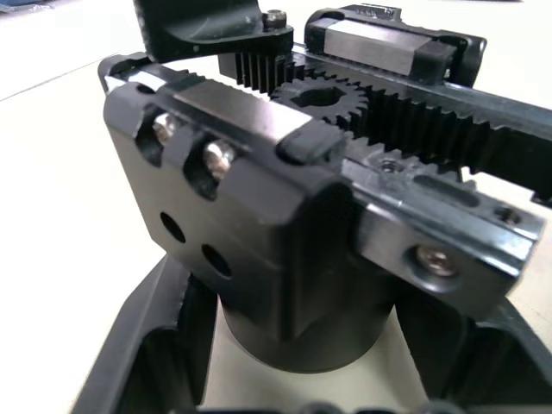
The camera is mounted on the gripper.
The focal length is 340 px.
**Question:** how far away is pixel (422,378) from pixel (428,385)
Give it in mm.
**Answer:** 2 millimeters.

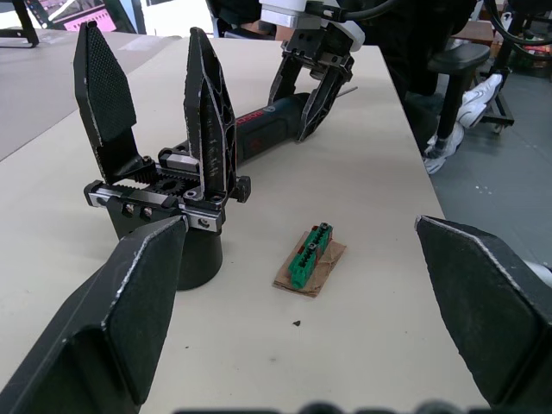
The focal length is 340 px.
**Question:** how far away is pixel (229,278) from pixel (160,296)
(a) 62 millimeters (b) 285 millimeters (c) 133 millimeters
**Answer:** c

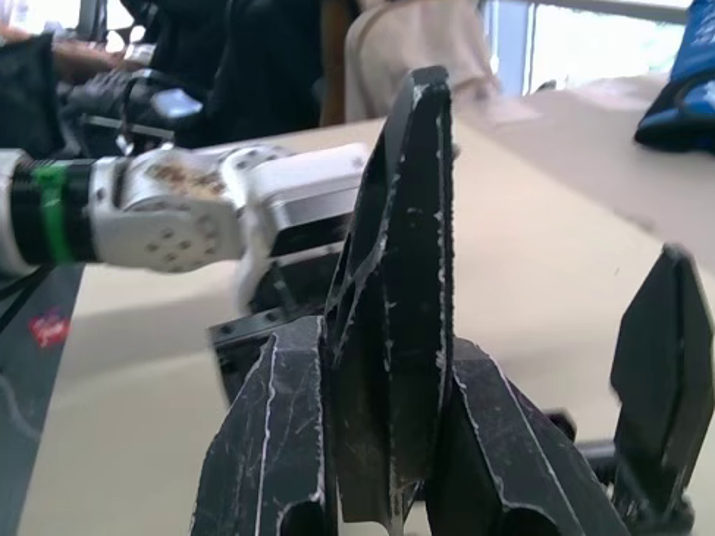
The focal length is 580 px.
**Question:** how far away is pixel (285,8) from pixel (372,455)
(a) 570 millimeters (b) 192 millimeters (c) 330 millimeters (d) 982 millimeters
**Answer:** d

